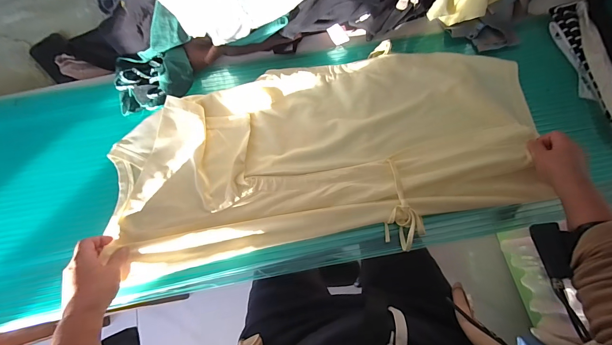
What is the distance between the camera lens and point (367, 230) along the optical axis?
1.707 feet

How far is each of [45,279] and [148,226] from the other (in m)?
0.241

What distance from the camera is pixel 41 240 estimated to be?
0.595 metres

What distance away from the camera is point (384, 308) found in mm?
464

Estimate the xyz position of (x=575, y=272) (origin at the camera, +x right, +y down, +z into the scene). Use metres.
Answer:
(0.333, 0.124, 0.364)

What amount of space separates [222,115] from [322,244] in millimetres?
299

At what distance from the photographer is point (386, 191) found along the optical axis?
19.71 inches

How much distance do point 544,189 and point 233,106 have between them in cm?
55.6

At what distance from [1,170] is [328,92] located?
59.9cm

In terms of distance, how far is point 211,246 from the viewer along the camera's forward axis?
20.46 inches

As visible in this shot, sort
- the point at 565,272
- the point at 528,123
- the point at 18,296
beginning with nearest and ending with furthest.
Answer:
the point at 565,272, the point at 528,123, the point at 18,296

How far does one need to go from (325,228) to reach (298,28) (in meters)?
0.354

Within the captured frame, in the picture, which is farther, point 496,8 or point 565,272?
point 496,8

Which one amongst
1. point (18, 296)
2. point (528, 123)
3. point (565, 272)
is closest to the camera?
point (565, 272)

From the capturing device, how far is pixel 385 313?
0.452m

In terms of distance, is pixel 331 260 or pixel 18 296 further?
pixel 18 296

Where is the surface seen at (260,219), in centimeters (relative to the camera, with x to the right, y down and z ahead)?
(-7.2, 7.7, 52.3)

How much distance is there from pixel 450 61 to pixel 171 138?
0.543 metres

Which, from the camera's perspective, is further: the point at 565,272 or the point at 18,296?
the point at 18,296

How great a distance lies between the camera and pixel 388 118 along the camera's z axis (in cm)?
56.2

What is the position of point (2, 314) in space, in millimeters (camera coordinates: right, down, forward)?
(-503, 235, 573)

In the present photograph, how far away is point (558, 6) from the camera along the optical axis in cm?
57.4

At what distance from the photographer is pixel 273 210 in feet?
1.721
